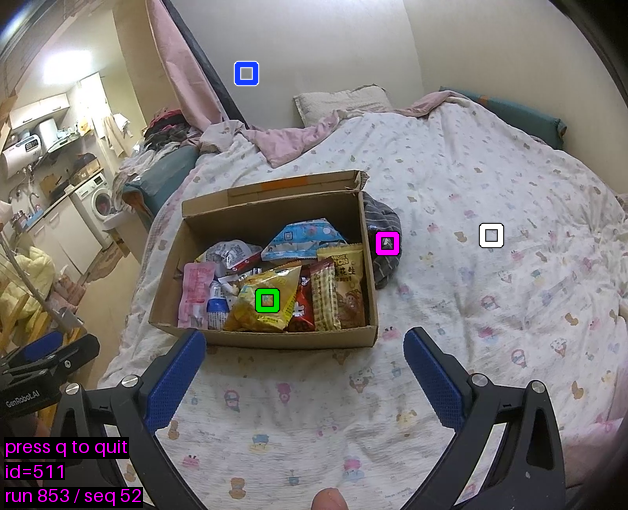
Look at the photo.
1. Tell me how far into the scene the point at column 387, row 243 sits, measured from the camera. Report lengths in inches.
12.8 inches
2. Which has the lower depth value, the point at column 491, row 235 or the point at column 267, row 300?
The point at column 267, row 300
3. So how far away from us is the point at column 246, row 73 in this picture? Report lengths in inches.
49.4 inches
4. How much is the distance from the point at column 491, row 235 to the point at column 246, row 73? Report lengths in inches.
67.3 inches
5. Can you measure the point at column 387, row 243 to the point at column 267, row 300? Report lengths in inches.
7.2 inches
